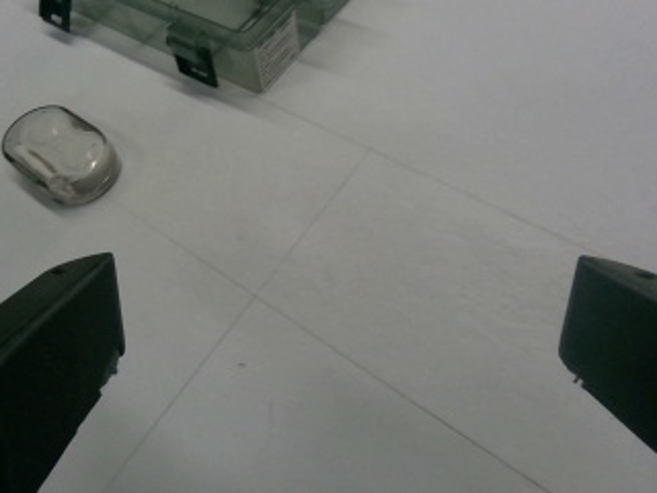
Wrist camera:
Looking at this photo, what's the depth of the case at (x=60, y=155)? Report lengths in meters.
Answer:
about 0.213 meters
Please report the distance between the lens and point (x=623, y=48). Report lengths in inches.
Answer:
about 9.6 inches
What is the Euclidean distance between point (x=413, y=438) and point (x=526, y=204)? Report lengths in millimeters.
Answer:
about 113 millimeters
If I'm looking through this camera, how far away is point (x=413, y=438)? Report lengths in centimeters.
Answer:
about 16.3 centimeters
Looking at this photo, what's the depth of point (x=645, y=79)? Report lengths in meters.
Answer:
about 0.233 meters
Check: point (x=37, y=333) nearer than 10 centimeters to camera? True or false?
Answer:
true
